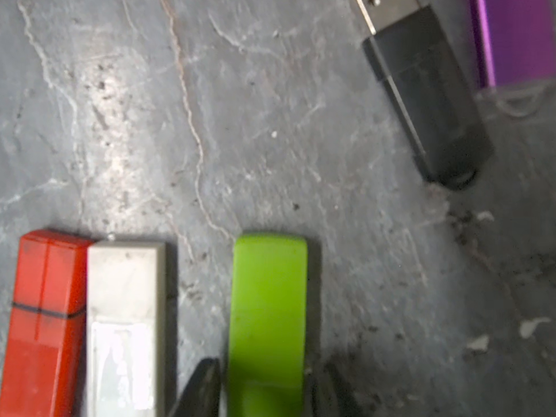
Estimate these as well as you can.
Does the black drive at 427,93 sit on the left-hand side of the gripper in this picture? (Y/N)

N

Is the fingertip distance to the green drive at 267,290 shorter than 0.044 m? (Y/N)

Y

Estimate the distance from the camera to the black drive at 427,93.

0.090 m.

